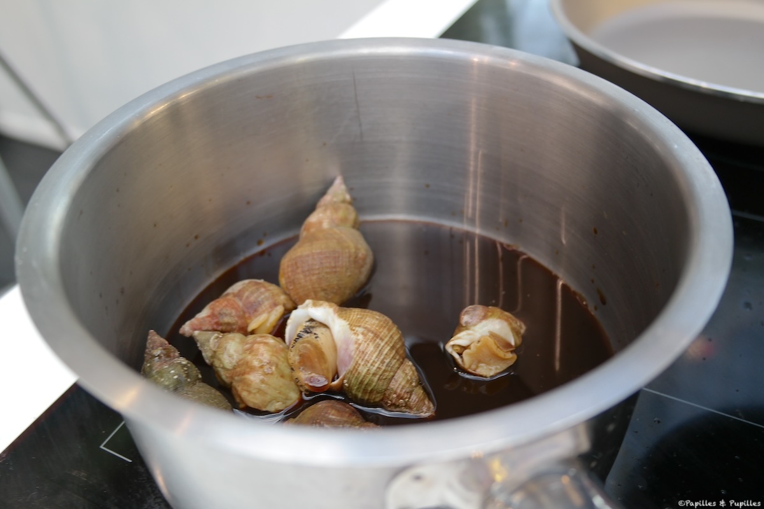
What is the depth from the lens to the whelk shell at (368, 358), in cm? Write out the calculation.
Edge pixels: (304, 301), (432, 414)
Physical size across the view ≈ 7.0 cm
Size in the image = √((432 - 304)² + (414 - 301)²) = 171 px
Focal length ≈ 700 px
Distance = focal length · physical size / size in the image = 700 · 7.0 / 171 = 28.7 cm
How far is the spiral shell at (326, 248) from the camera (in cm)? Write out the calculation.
Edge pixels: (349, 193), (281, 288)
Physical size across the view ≈ 5.6 cm
Size in the image = √((349 - 281)² + (288 - 193)²) = 117 px
Distance = focal length · physical size / size in the image = 700 · 5.6 / 117 = 33.5 cm
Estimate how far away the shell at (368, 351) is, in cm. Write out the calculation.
Edge pixels: (304, 301), (433, 414)
Physical size across the view ≈ 7.0 cm
Size in the image = √((433 - 304)² + (414 - 301)²) = 171 px
Distance = focal length · physical size / size in the image = 700 · 7.0 / 171 = 28.7 cm
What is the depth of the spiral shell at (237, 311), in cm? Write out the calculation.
Edge pixels: (179, 332), (295, 305)
Physical size across the view ≈ 5.2 cm
Size in the image = √((295 - 179)² + (332 - 305)²) = 119 px
Distance = focal length · physical size / size in the image = 700 · 5.2 / 119 = 30.6 cm
